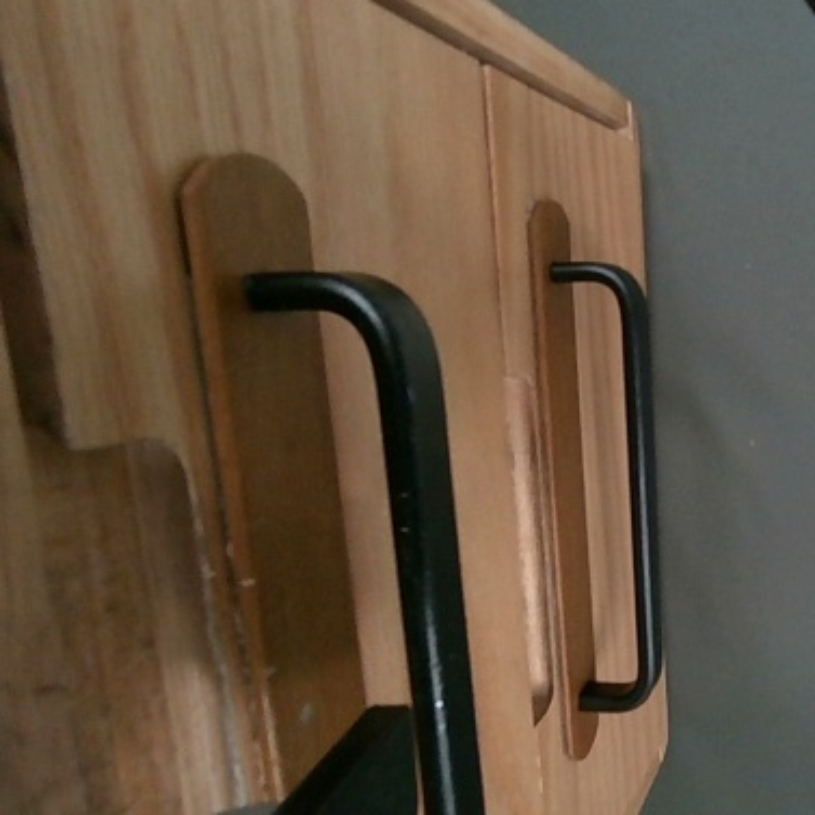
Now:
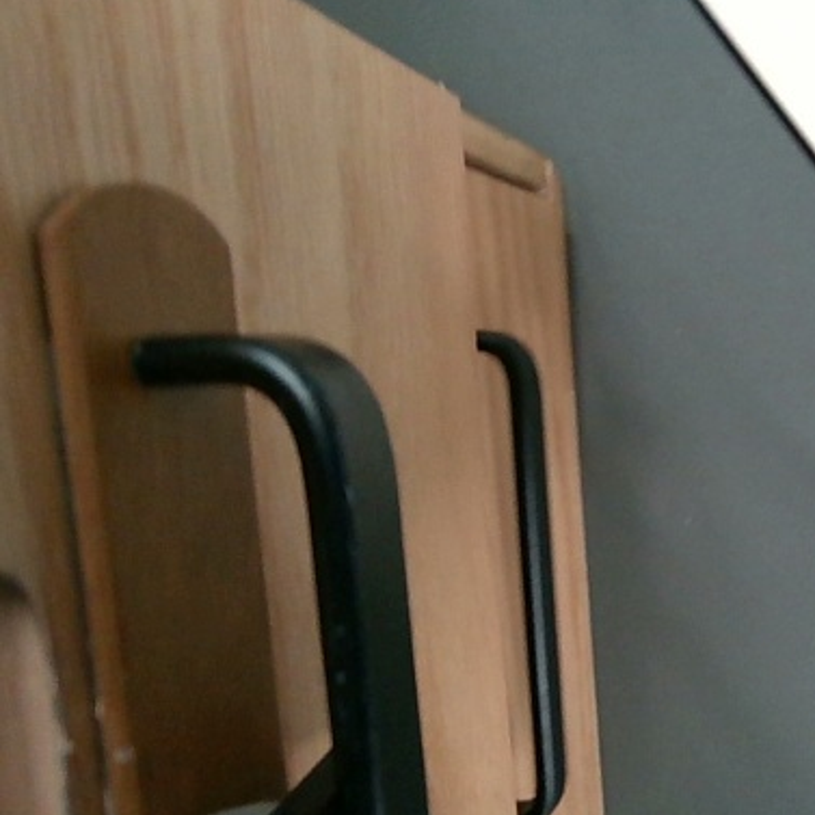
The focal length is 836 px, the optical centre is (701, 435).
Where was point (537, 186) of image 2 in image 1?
[621, 126]
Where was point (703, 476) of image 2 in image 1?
[767, 400]
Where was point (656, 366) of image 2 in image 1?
[725, 297]
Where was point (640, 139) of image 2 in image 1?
[717, 80]
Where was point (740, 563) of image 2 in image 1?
[799, 481]
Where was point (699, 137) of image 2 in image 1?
[773, 79]
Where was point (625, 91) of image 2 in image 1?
[703, 33]
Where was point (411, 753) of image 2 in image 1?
on the gripper
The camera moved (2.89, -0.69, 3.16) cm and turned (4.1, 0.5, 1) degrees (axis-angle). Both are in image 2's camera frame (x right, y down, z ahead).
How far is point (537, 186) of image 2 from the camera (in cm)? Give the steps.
Match in image 1: (621, 126)
Lens distortion: small
Without the rotation = (621, 126) rotated by (-4.1, -0.5, -1) degrees = (611, 194)
Disparity in x = 611 − 537 = 74 px
Pixels from centre = 611 − 701 = -90 px
Depth = (focal length × move right − pixels from centre × move ahead) ÷ disparity = (836 × 2.89 − (-90) × 3.16) ÷ 74 = (2416.04 − (-284.4)) ÷ 74 = 2700.44 ÷ 74 = 36.5 cm
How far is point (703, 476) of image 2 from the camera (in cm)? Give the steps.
Match in image 1: (767, 400)
Lens distortion: small
Without the rotation = (767, 400) rotated by (-4.1, -0.5, -1) degrees = (760, 459)
Disparity in x = 760 − 703 = 57 px
Pixels from centre = 760 − 701 = 59 px
Depth = (focal length × move right − pixels from centre × move ahead) ÷ disparity = (836 × 2.89 − 59 × 3.16) ÷ 57 = (2416.04 − 186.44) ÷ 57 = 2229.6 ÷ 57 = 39.1 cm
